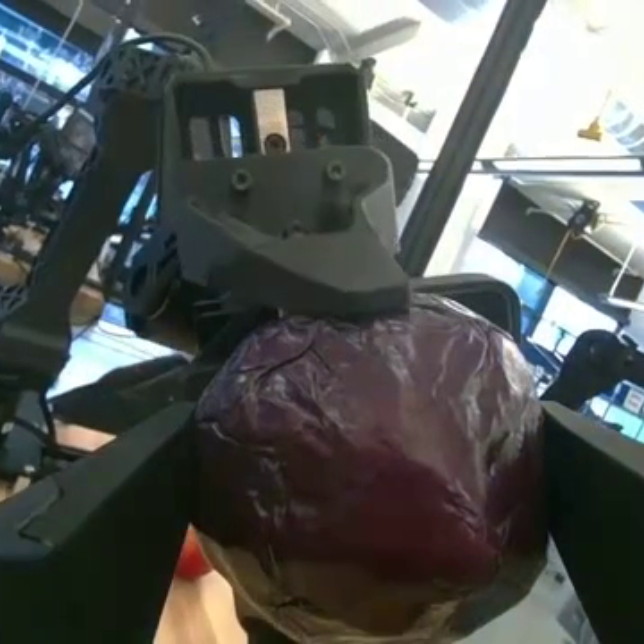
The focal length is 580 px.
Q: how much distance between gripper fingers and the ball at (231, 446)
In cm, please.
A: That's about 3.0 cm.
